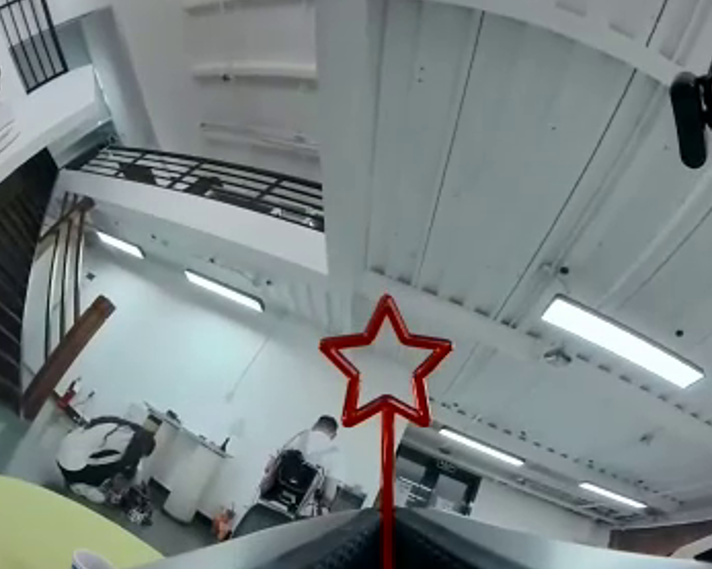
Prompt: Looking at this photo, is pixel [559, 157] or pixel [604, 393] farther from where the picture was taken?
Response: pixel [604, 393]

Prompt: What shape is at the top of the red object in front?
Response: A five-pointed star

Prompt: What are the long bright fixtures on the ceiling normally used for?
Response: Lighting the room

Prompt: Estimate how far from the lens the outlined star near [386, 374] is.
Response: ~3.31 m

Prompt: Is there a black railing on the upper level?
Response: Yes, there is

